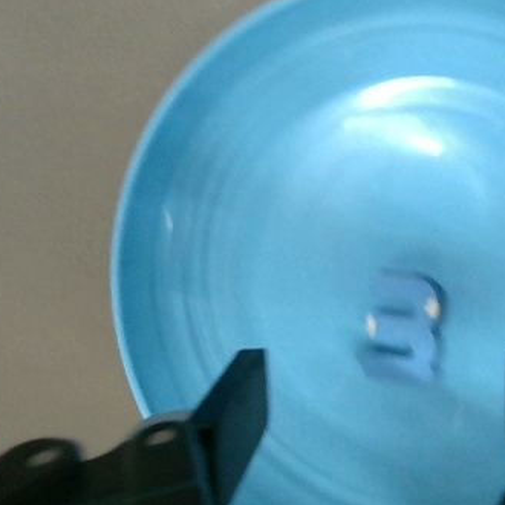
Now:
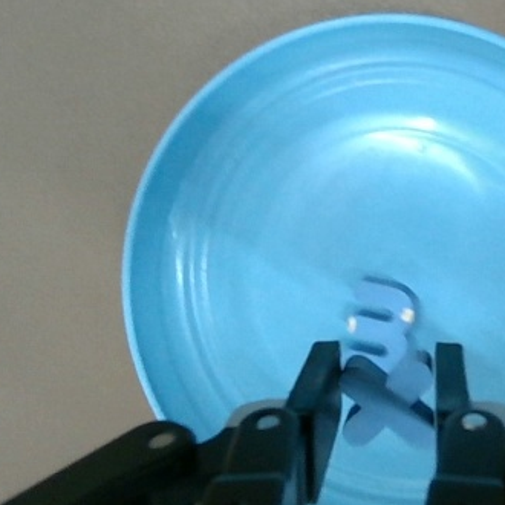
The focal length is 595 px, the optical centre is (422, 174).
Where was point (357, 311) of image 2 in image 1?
[375, 309]
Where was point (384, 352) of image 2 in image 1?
[411, 353]
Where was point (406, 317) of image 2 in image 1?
[431, 312]
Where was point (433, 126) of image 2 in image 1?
[441, 93]
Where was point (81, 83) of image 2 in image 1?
[56, 92]
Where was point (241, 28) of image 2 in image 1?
[221, 13]
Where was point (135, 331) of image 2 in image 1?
[131, 355]
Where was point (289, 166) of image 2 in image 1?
[287, 155]
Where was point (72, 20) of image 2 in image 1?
[41, 26]
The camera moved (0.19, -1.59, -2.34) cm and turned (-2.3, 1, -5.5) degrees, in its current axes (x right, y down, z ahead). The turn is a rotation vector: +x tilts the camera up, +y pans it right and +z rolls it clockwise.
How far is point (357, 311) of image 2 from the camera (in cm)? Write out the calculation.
Match in image 1: (375, 309)
Lens distortion: small
With the camera's turn undone = (375, 309) rotated by (2.3, -1, 5.5) degrees = (353, 279)
Parallax in y = 279 - 311 = -32 px
Pixels from centre = 279 - 174 = 105 px
Depth = (focal length * move down - pixels from centre * move ahead) / parallax = (595 * (-1.59) - 105 * (-2.34)) / (-32) = (-946.05 - (-245.7)) / (-32) = -700.35 / (-32) = 21.9 cm
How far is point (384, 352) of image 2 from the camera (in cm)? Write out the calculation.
Match in image 1: (411, 353)
Lens distortion: small
With the camera's turn undone = (411, 353) rotated by (2.3, -1, 5.5) degrees = (385, 325)
Parallax in y = 325 - 352 = -27 px
Pixels from centre = 325 - 174 = 151 px
Depth = (focal length * move down - pixels from centre * move ahead) / parallax = (595 * (-1.59) - 151 * (-2.34)) / (-27) = (-946.05 - (-353.34)) / (-27) = -592.71 / (-27) = 22.0 cm
